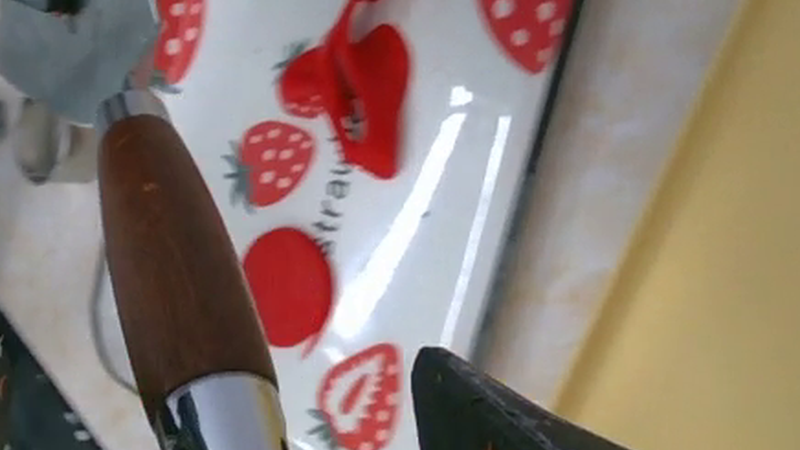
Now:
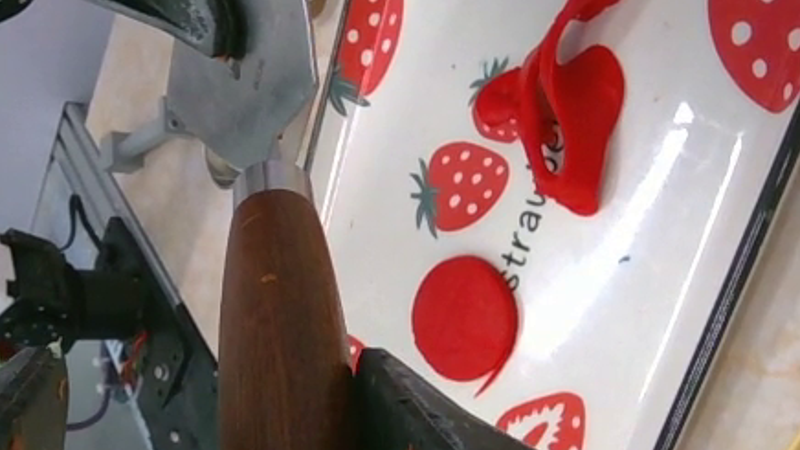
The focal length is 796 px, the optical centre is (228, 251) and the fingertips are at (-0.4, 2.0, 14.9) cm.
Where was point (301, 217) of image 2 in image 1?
[169, 139]
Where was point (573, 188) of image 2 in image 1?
[374, 154]
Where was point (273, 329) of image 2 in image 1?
[165, 226]
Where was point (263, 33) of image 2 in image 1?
out of view
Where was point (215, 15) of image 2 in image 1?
out of view
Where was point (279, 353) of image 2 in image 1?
[175, 245]
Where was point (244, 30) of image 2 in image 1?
out of view
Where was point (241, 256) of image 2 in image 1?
[118, 174]
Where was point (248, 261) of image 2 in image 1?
[127, 177]
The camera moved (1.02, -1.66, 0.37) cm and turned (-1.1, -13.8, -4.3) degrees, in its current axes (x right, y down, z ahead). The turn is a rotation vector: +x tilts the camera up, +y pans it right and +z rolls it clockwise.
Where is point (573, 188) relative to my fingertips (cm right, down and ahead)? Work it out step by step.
Match in image 1: (374, 154)
Lens distortion: small
Without the rotation = (374, 154) rotated by (1.1, 13.8, 4.3) degrees = (594, 150)
Parallax in y = 150 - 188 = -38 px
Pixels from centre = 150 - 251 = -101 px
Depth = (focal length * move down - pixels from centre * move ahead) / parallax = (796 * (-1.66) - (-101) * 0.37) / (-38) = (-1321.36 - (-37.37)) / (-38) = -1283.99 / (-38) = 33.8 cm
Right of the camera = (x - centre x) * depth / focal length = (573 - 228) * 33.8 / 796 = 14.6 cm
Down from the camera = (y - centre y) * depth / focal length = (188 - 251) * 33.8 / 796 = -2.7 cm
Offset = (right, down, depth) - fingertips = (14.6, -2.7, 33.8) - (-0.4, 2.0, 14.9) = (15.0, -4.7, 18.9) cm
Is that point where the fingertips would close? no
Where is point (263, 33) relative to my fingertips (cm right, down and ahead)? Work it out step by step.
Match in image 1: out of view, so can't triangulate
Depth: about 22.5 cm
Right of the camera = (x - centre x) * depth / focal length = (263 - 228) * 22.5 / 796 = 1.0 cm
Down from the camera = (y - centre y) * depth / focal length = (33 - 251) * 22.5 / 796 = -6.2 cm
Offset = (right, down, depth) - fingertips = (1.0, -6.2, 22.5) - (-0.4, 2.0, 14.9) = (1.4, -8.2, 7.6) cm
Is that point where the fingertips would close? no
